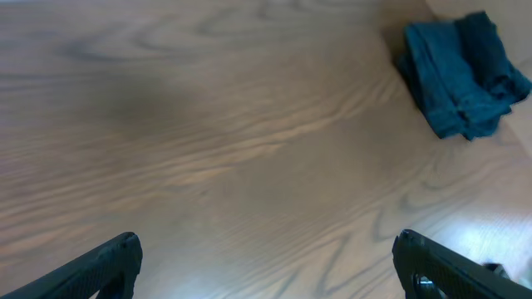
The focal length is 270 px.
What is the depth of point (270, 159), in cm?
44.6
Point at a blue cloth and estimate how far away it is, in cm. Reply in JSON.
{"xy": [466, 83], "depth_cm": 57.4}
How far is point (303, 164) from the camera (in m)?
0.465
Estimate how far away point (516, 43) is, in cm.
64.8
